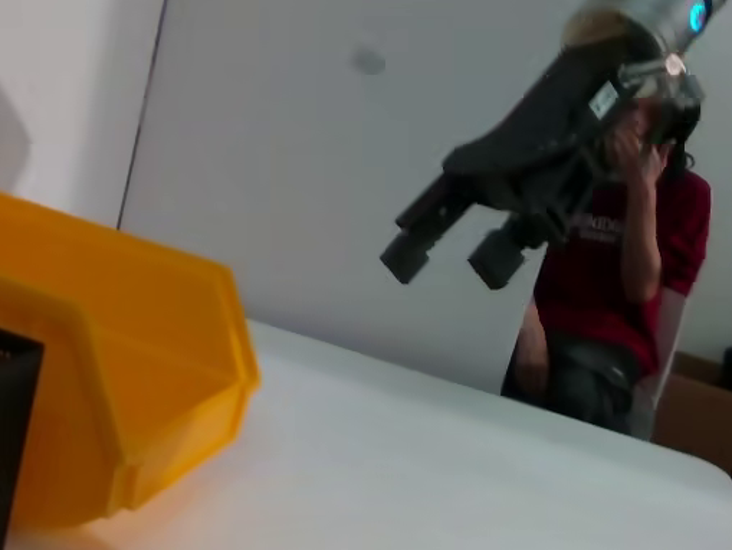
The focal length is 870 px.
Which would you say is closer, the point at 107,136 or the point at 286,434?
the point at 286,434

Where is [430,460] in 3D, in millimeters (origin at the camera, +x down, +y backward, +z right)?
(128, -607, 45)

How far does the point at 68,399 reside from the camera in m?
0.37

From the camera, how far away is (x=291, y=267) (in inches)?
33.10

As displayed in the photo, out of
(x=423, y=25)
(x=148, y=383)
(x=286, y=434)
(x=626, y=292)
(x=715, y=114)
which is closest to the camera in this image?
(x=148, y=383)

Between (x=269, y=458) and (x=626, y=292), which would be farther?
(x=626, y=292)

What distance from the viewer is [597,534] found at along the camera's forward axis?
0.56 metres

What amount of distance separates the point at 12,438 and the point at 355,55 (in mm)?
545

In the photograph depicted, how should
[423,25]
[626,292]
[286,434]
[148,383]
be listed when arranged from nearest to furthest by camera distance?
[148,383] < [286,434] < [423,25] < [626,292]

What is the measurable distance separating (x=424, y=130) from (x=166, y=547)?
0.48m

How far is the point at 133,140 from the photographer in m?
0.84

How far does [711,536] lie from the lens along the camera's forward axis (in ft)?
1.99

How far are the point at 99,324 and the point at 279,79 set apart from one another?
1.246 feet

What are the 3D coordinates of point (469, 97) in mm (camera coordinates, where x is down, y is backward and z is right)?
(-158, -786, 92)

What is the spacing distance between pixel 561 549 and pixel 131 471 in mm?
277

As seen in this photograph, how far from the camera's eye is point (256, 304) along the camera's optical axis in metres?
0.85

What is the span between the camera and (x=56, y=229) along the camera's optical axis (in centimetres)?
51.2

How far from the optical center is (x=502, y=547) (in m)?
0.51

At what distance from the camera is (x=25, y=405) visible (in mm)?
337

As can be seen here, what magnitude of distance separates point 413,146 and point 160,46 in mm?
257

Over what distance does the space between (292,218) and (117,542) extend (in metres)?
0.46

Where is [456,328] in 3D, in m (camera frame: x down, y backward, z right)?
(0.051, -0.824, 0.085)

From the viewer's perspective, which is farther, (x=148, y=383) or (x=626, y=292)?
(x=626, y=292)
